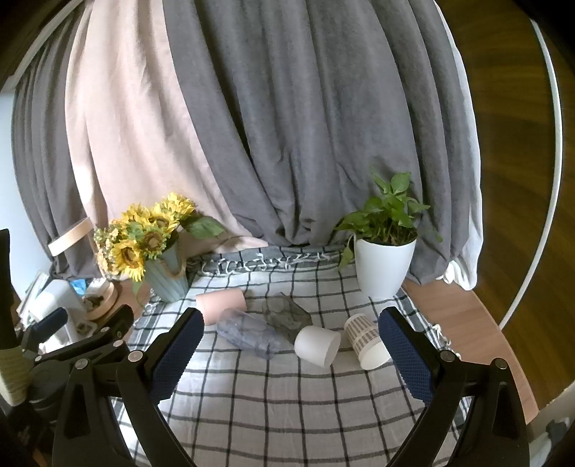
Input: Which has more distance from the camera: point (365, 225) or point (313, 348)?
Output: Point (365, 225)
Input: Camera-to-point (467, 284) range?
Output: 44.2 centimetres
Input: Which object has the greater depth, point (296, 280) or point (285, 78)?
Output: Point (296, 280)
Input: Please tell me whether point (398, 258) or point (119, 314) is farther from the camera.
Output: Point (398, 258)
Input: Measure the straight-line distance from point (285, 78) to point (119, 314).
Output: 53.5 centimetres
